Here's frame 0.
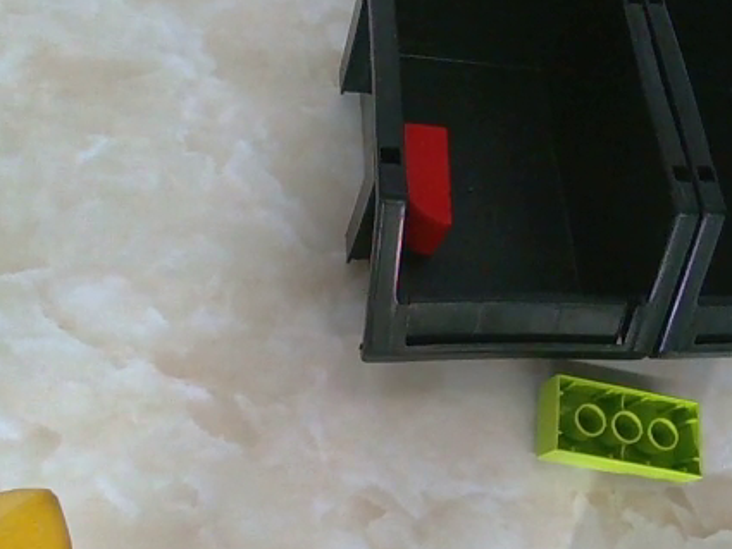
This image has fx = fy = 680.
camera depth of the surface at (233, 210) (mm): 299
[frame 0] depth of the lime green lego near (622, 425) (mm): 274
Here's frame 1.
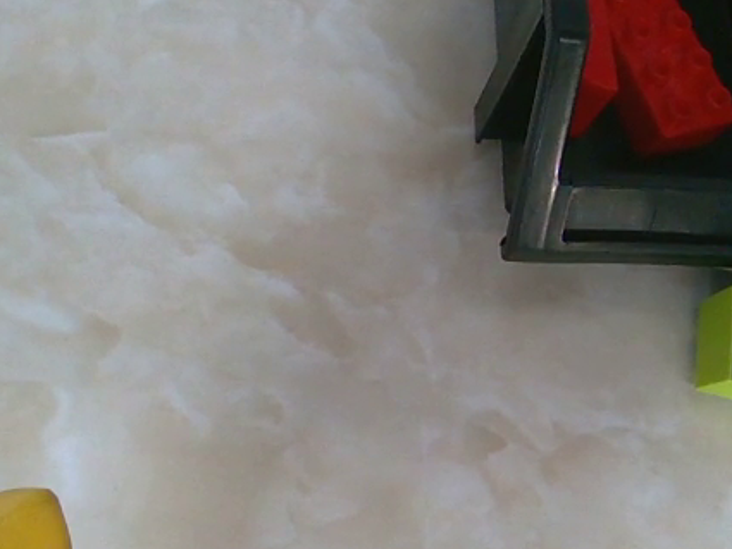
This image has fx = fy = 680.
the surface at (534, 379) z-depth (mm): 215
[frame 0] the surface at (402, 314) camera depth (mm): 246
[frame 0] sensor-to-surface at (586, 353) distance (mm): 266
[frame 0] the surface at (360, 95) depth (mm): 335
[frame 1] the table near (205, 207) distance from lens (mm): 221
